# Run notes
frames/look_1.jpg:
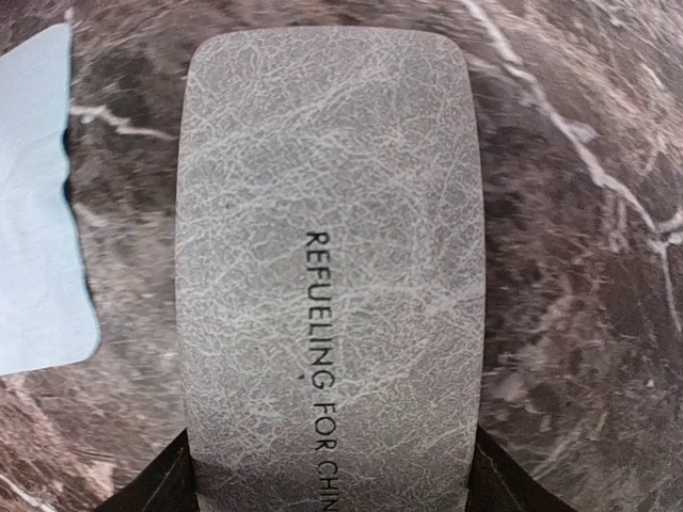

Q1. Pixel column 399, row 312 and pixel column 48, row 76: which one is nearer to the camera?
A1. pixel column 399, row 312

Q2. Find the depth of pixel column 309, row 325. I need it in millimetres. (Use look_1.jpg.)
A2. 66

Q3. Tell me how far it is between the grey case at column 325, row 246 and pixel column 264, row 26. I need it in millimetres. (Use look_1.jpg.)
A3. 88

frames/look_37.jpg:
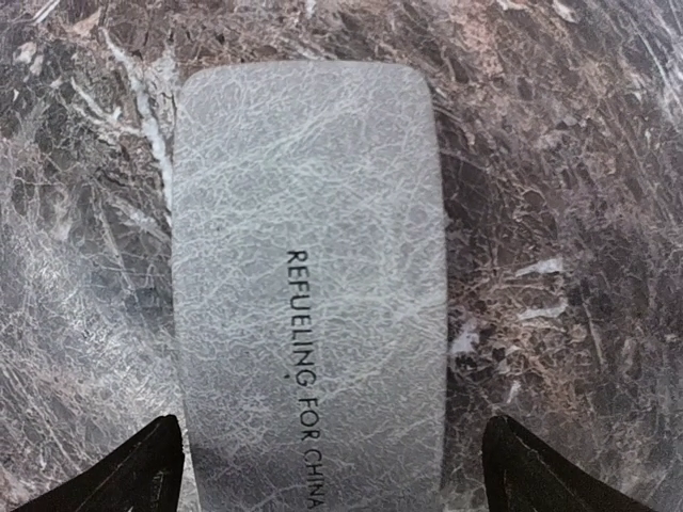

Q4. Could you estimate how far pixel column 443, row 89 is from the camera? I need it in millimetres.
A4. 120

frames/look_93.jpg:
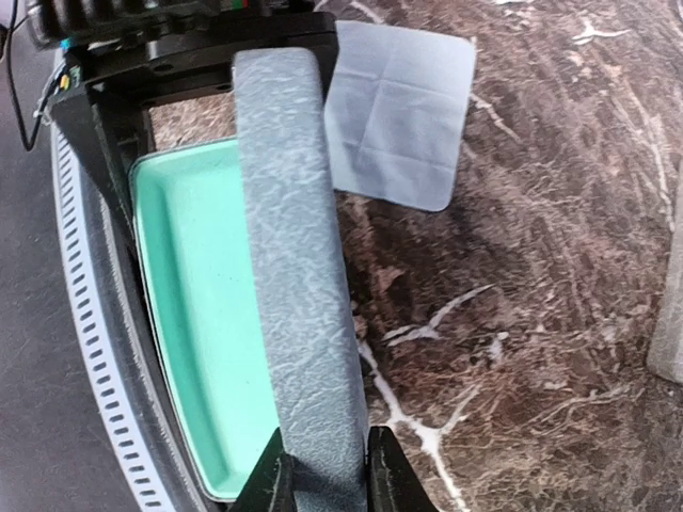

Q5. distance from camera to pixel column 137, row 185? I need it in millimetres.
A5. 126

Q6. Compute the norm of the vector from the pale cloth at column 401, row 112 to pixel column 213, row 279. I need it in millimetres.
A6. 164

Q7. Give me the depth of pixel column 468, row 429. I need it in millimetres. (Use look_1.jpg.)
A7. 66

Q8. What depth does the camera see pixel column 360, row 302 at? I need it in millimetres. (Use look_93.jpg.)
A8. 217

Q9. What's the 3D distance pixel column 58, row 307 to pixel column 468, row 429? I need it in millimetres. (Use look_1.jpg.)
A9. 130

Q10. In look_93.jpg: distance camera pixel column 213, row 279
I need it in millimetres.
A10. 141

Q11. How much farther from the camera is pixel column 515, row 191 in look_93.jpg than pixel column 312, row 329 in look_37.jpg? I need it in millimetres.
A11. 127

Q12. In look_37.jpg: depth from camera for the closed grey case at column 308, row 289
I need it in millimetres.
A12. 81

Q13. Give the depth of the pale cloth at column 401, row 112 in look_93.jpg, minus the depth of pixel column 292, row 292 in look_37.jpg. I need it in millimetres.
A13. 147

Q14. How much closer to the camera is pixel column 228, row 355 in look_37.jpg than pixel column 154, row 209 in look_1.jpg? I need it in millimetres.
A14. 24

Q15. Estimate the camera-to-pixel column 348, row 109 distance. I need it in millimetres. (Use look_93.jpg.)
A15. 235

